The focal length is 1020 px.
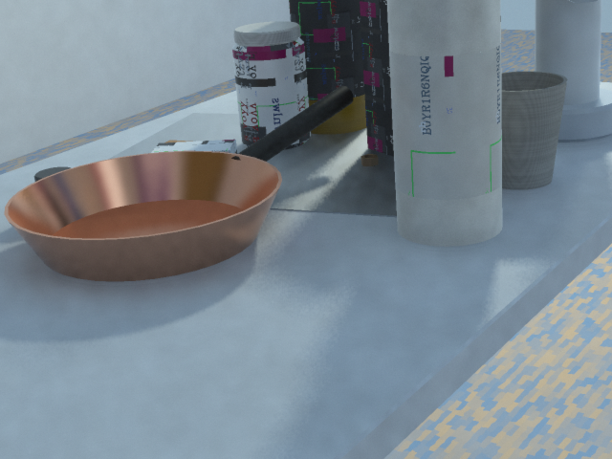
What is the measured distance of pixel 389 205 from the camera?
3.065ft

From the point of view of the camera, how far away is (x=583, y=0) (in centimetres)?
103.3

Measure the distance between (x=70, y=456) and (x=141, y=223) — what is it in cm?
37.6

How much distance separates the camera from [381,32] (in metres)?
1.042

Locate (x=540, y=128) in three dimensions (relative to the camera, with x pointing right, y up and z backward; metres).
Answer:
(0.210, 0.090, -0.920)

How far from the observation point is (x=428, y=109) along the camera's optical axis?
79.3 cm

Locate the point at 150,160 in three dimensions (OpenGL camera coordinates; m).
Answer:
(-0.152, 0.068, -0.991)

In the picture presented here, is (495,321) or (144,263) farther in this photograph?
(144,263)

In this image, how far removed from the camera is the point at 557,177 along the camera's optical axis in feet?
3.208

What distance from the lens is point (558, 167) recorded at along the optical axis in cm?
100.5

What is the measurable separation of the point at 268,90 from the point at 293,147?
0.074 m

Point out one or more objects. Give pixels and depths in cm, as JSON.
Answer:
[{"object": "cup", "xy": [530, 127], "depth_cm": 91.8}, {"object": "pan", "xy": [159, 206], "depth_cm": 96.9}, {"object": "jar", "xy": [269, 77], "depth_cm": 109.9}]

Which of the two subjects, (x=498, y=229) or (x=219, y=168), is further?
(x=219, y=168)

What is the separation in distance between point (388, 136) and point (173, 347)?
45.6 cm

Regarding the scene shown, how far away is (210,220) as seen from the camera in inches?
36.19

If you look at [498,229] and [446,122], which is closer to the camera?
[446,122]

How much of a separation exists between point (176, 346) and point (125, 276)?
0.421ft

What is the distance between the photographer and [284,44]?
1.096 m
